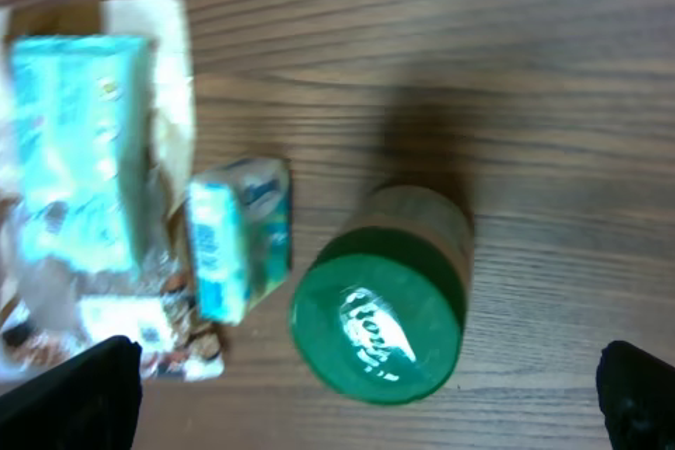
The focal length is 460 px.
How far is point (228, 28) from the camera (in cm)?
23.0
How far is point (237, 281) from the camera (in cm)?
21.9
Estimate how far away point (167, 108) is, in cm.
25.0
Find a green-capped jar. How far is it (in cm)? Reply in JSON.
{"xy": [382, 290], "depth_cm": 15.8}
